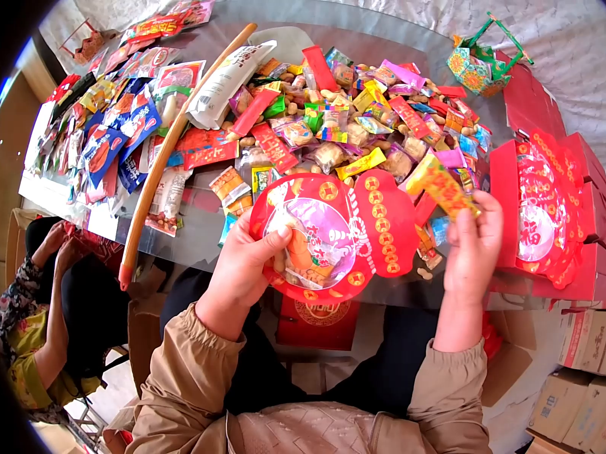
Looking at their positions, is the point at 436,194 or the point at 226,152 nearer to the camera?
the point at 436,194

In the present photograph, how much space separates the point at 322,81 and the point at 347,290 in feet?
1.17

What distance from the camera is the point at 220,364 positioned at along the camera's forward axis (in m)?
0.26

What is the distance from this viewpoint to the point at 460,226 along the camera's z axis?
8.57 inches

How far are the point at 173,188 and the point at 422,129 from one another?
1.460 ft

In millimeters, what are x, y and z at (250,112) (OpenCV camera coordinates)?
(-92, -189, 350)

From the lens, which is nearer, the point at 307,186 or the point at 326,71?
the point at 307,186

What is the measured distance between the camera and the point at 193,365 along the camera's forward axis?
23.3 centimetres

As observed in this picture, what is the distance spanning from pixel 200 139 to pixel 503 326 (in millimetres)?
1122

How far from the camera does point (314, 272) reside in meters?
0.27

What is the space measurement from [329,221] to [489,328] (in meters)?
0.86

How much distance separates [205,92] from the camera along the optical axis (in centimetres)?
31.5

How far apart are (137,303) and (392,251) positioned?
695 mm

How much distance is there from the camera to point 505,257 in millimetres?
283

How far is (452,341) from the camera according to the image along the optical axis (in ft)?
0.78

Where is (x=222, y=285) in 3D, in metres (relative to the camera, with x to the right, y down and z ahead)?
(-0.093, 0.066, 0.251)

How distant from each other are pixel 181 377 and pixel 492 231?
44.0 cm

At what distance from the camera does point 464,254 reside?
216 mm

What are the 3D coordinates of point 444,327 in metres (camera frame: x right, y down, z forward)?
(0.190, 0.139, 0.254)

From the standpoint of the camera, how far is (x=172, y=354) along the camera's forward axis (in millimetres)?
238
